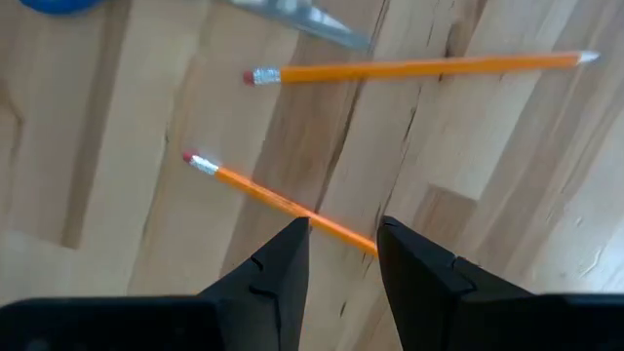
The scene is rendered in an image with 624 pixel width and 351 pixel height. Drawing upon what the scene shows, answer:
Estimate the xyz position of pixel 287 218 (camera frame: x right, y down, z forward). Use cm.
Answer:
(-1.9, 2.5, 19.0)

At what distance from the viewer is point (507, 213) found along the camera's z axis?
0.189 metres

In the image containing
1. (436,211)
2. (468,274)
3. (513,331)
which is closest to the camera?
(513,331)

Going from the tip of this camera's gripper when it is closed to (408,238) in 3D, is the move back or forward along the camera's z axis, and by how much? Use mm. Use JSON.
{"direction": "back", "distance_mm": 22}

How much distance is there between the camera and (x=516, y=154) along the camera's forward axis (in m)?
0.182

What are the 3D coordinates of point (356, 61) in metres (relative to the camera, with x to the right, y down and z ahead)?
(0.020, -0.062, 0.170)

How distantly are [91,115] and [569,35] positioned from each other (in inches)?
10.41

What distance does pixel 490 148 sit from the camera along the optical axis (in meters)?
0.181

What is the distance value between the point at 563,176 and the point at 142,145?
24.4cm

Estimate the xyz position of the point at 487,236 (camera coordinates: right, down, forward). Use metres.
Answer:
(0.102, 0.036, 0.192)

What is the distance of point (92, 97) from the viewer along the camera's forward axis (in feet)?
0.570

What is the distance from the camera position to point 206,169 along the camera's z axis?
0.183 meters

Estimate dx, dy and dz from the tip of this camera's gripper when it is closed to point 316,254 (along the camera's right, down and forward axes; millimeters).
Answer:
(-12, 29, 85)

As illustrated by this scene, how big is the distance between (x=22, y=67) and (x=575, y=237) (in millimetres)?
332

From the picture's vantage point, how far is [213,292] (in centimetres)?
5.8

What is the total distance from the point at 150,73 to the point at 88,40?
0.036m

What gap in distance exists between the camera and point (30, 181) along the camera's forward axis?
0.184m

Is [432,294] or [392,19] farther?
[392,19]

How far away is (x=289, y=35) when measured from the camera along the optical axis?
168mm

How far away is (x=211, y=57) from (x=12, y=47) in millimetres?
106

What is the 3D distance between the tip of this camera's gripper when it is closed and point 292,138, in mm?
85

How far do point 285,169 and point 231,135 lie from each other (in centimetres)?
3.6

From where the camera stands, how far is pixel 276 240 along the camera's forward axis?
85 mm

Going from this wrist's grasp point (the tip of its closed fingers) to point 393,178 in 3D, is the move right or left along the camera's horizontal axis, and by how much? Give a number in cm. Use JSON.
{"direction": "right", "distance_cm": 3.3}

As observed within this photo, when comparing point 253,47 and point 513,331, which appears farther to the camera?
point 253,47

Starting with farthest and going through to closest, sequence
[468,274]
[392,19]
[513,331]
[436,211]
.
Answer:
[436,211], [392,19], [468,274], [513,331]

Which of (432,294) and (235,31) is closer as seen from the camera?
(432,294)
